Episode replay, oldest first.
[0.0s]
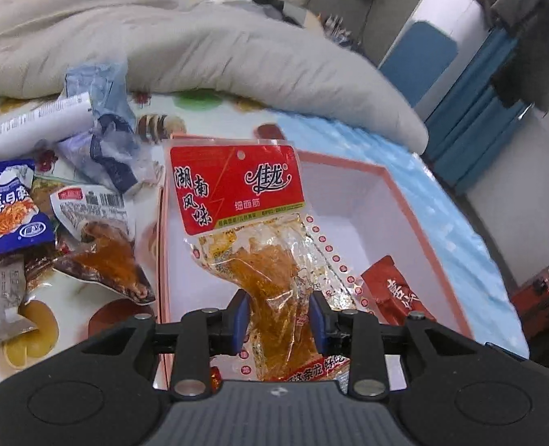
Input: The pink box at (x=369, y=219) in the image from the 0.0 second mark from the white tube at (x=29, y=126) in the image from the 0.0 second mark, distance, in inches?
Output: 20.5in
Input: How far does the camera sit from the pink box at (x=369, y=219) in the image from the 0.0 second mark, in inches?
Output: 17.9in
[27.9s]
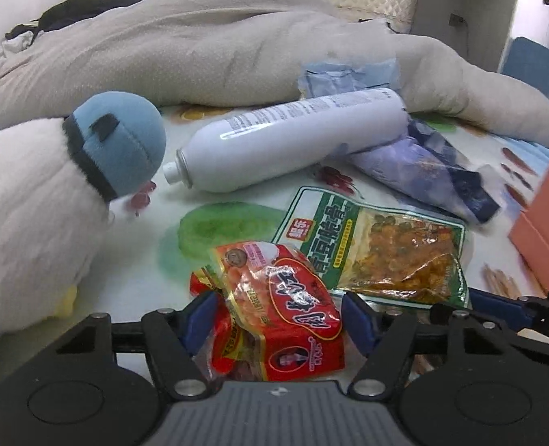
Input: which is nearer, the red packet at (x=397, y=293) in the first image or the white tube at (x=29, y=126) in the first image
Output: the red packet
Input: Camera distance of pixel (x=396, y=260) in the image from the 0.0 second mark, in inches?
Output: 15.7in
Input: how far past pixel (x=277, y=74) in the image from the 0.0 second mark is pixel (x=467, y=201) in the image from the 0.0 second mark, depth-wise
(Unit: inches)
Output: 55.5in
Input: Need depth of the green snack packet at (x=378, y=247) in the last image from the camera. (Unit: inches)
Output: 8.4in
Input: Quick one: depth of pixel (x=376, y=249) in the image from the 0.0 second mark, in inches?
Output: 17.2in
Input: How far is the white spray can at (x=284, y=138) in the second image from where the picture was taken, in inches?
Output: 9.0in
